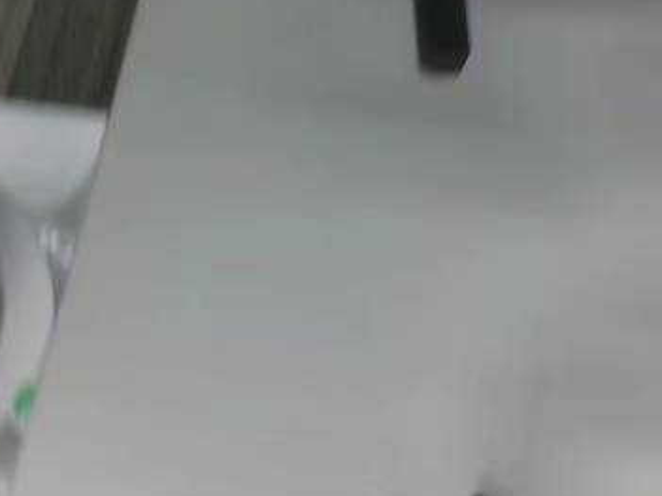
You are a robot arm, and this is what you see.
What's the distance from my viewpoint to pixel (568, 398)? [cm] 26.8
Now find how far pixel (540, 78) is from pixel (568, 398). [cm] 8.3
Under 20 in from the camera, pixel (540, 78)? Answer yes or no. Yes.
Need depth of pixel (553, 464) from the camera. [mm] 264
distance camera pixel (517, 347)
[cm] 27.3
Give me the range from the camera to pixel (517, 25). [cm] 29.8
